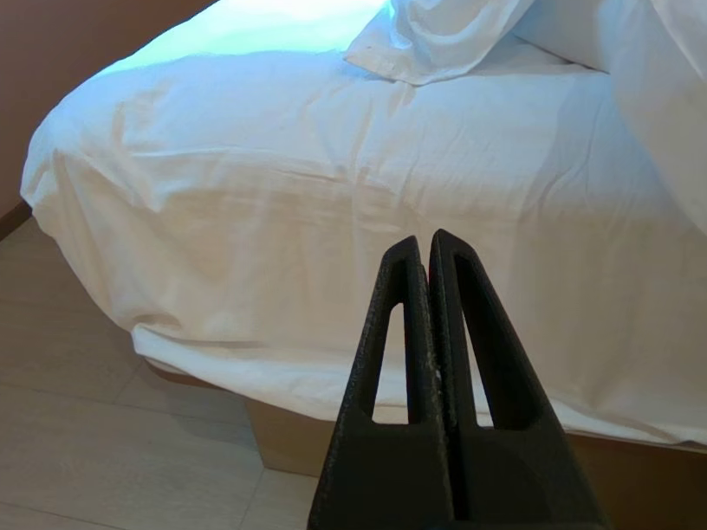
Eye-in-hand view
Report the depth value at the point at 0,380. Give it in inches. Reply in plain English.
The point at 0,380 is at a depth of 40.9 inches.
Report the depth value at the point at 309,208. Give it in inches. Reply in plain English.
The point at 309,208 is at a depth of 19.4 inches.
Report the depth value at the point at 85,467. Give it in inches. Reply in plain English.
The point at 85,467 is at a depth of 34.7 inches.
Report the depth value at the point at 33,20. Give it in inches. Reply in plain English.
The point at 33,20 is at a depth of 57.3 inches.
